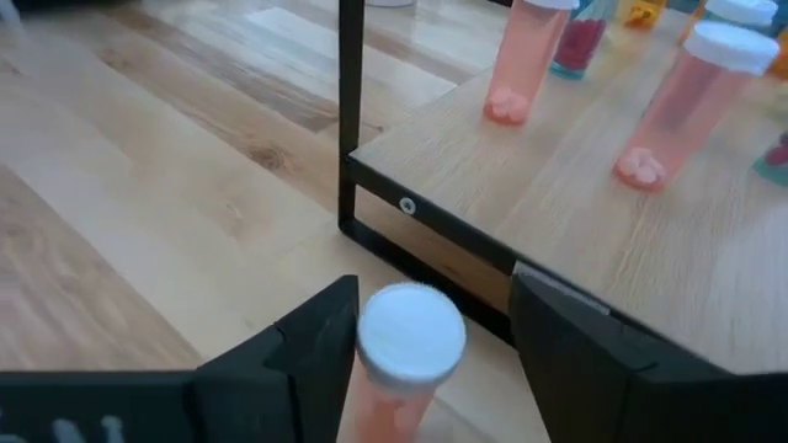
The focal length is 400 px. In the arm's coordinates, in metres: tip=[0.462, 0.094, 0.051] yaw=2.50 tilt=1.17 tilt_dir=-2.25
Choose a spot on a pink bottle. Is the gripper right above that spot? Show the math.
Pink bottle: pixel (410, 357)
Spot straight below the gripper: (411, 390)
Offset right in the picture ≈ -0.008 m
Offset up in the picture ≈ -0.022 m (measured parallel to the ground, though from here the point appears above the landing spot)
Picture right, in the arm's axes = (cos(yaw), sin(yaw)) = (cos(2.50), sin(2.50)) = (-0.801, 0.598)
Picture up, in the arm's axes = (-sin(yaw), cos(yaw)) = (-0.598, -0.801)
Move = offset right × picture right + offset up × picture up = -0.008 × (-0.801, 0.598) + (-0.022) × (-0.598, -0.801) = (0.020, 0.013) m
Goal = tip + move = (0.462, 0.094) + (0.020, 0.013) = (0.482, 0.107) m
Length of the move = √(0.020² + 0.013²) = 0.024 m
Lined up (within 0.02 m)? 0.024 ≥ 0.02, so no
